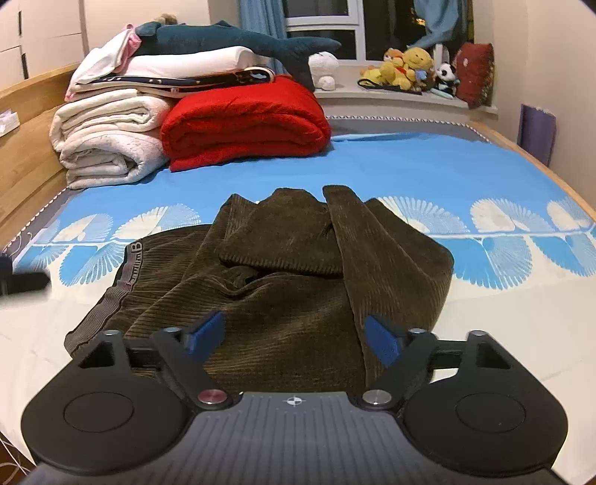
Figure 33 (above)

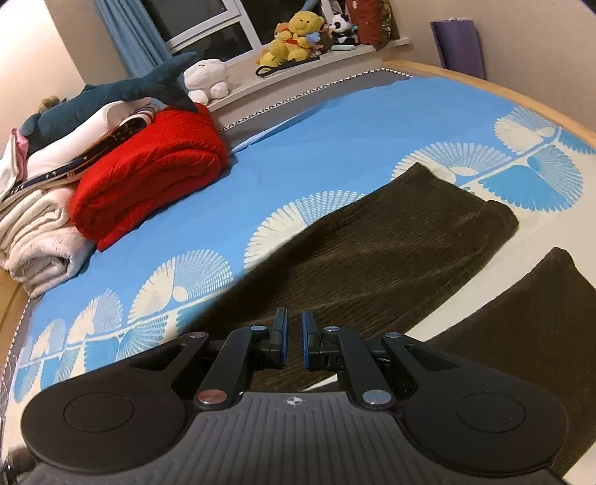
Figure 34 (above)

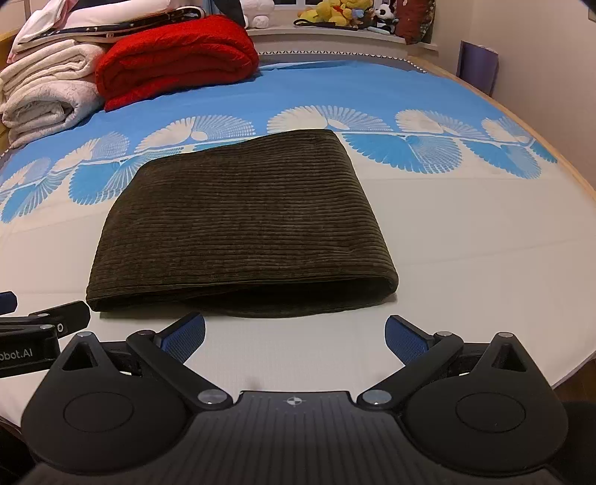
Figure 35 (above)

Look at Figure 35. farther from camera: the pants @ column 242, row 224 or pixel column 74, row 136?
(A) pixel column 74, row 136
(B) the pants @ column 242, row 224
A
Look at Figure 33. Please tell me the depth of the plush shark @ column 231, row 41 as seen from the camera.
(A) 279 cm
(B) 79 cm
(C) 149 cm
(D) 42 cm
B
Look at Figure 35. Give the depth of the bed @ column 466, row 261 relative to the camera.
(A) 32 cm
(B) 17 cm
A
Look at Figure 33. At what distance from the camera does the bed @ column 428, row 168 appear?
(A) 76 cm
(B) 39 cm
A
